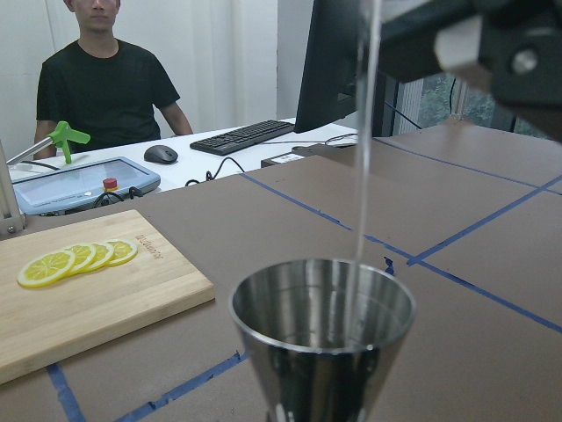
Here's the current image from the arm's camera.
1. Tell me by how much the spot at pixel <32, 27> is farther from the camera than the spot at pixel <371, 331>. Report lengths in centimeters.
192 cm
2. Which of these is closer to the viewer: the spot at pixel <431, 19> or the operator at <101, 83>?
the spot at pixel <431, 19>
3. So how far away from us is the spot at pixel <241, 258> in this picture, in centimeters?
51 cm
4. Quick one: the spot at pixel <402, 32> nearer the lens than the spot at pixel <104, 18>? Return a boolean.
true
